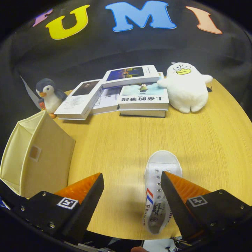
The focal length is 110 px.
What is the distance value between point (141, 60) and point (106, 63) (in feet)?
0.722

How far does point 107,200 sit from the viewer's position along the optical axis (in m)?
0.242

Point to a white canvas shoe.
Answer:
(156, 182)

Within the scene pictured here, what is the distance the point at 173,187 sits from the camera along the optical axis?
94 mm

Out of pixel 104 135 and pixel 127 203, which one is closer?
pixel 127 203

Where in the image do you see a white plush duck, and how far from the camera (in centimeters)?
(187, 87), 30.1 centimeters

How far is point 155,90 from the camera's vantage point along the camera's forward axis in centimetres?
38.0

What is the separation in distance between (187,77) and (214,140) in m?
0.244

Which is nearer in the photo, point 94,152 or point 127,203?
point 127,203

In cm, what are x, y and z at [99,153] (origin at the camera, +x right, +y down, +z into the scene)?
(-8.5, 9.8, 34.5)

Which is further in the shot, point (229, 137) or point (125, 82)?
point (125, 82)

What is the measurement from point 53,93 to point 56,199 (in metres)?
0.557

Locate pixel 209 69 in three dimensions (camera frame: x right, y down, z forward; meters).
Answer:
(0.514, -0.417, 0.493)

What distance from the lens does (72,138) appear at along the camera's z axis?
38.1 centimetres

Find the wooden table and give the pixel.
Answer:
(212, 147)

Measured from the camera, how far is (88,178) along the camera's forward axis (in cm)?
12.0

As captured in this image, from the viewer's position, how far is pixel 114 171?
296mm

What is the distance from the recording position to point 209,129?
30.2cm

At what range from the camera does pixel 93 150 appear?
357 millimetres

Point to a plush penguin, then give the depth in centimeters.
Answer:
[48, 96], 44.5 centimeters

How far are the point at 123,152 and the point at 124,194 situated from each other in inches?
5.43

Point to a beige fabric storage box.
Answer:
[39,157]
